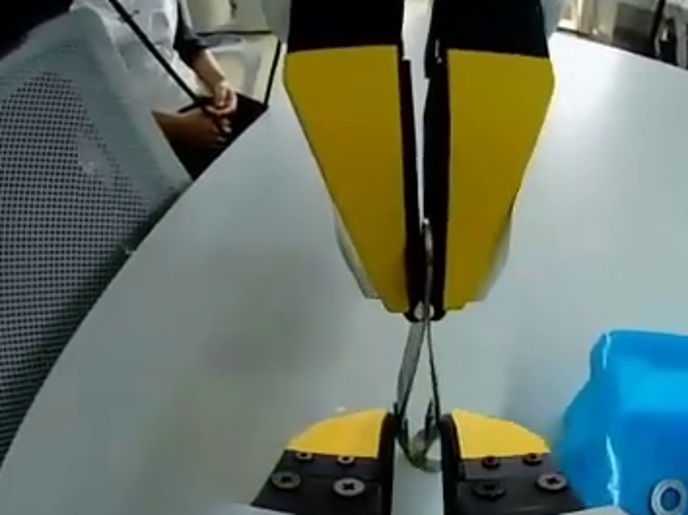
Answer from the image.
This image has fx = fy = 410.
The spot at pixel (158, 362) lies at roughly 185 millimetres from the camera.
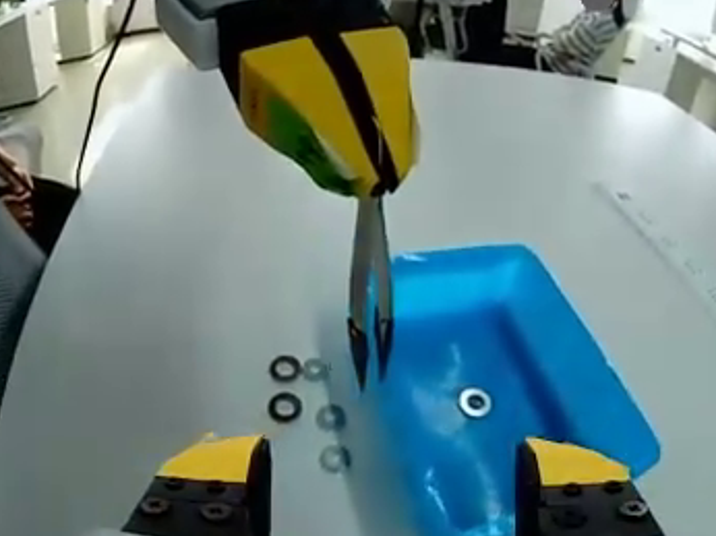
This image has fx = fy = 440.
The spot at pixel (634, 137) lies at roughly 602 millimetres from the camera.
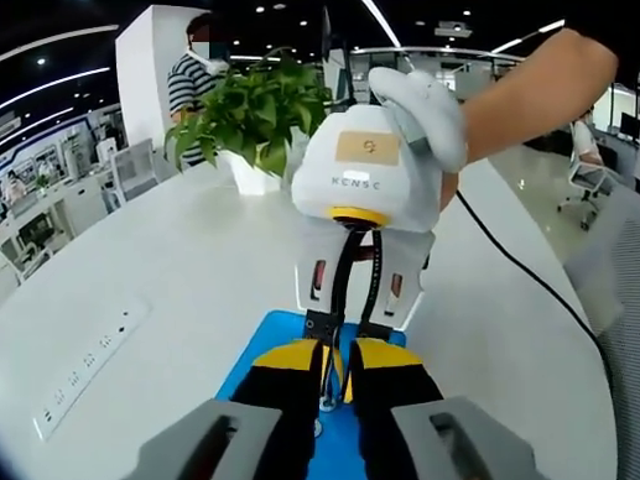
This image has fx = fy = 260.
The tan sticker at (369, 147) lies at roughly 98 millimetres from the camera.
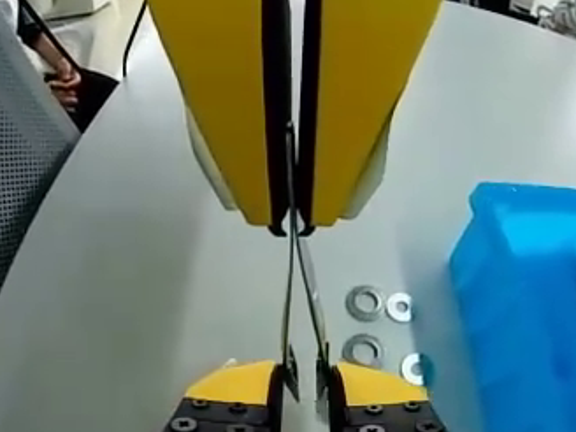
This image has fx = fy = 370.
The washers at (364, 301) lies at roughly 176 millimetres from the camera.
